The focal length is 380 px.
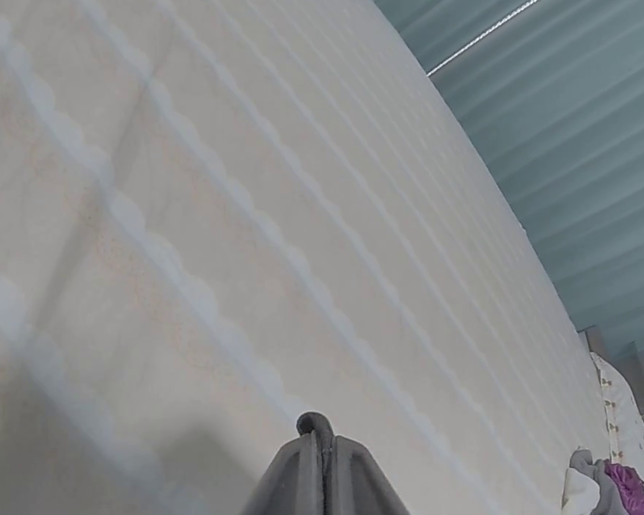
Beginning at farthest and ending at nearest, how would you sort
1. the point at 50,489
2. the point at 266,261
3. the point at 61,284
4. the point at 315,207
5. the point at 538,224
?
1. the point at 538,224
2. the point at 315,207
3. the point at 266,261
4. the point at 61,284
5. the point at 50,489

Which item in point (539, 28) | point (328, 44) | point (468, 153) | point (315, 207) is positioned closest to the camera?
point (315, 207)

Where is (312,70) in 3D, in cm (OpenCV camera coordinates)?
(-1.2, -22.7, 43.4)

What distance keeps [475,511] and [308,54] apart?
0.537 meters

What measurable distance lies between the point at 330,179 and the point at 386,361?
0.168 metres

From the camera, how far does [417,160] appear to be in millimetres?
583

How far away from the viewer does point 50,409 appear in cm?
12.1

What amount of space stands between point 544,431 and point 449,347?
315mm

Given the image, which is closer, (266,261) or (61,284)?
(61,284)

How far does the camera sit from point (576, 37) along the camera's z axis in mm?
1059

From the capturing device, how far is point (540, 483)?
0.433 meters

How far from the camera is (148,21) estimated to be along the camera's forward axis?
0.250 metres

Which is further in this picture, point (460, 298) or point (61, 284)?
point (460, 298)

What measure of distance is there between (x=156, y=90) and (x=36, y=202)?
0.122 m

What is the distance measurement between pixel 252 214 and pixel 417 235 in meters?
0.251

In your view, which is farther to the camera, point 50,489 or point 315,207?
point 315,207

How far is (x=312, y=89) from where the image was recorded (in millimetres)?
410

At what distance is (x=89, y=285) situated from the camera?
0.153 m

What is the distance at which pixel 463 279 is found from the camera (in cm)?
50.2

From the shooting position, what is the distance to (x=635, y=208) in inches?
48.47

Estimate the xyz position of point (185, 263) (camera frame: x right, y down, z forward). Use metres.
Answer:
(-0.072, 0.003, 0.196)

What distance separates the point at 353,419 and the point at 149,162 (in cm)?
20.3

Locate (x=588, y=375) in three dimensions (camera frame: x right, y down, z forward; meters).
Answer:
(0.870, 0.390, 1.061)
